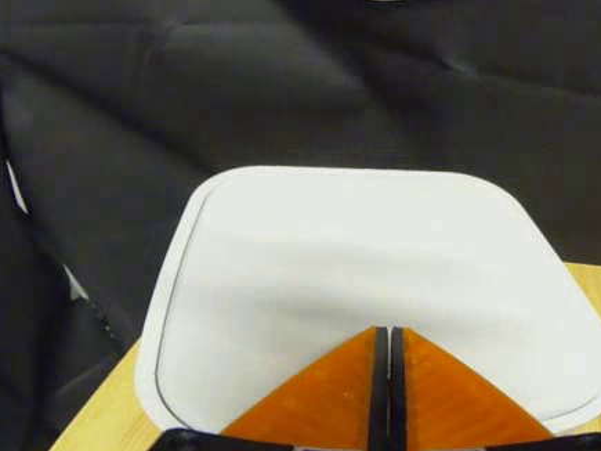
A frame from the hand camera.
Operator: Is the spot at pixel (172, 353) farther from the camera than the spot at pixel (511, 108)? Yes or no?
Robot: no
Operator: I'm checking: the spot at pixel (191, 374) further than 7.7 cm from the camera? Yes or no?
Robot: yes
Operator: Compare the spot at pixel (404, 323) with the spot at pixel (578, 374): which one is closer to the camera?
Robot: the spot at pixel (578, 374)
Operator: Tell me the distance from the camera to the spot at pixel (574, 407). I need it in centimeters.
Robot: 14.9 cm
